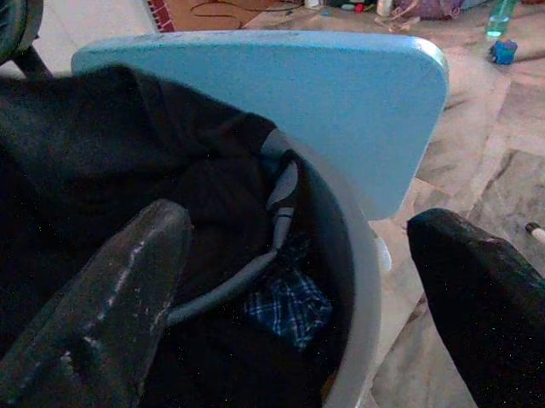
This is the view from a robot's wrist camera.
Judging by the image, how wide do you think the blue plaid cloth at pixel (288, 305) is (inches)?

2 inches.

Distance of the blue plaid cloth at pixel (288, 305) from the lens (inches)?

10 inches.

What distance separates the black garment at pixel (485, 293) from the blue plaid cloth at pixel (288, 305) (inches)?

8 inches.

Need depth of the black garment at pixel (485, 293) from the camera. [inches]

3 inches.

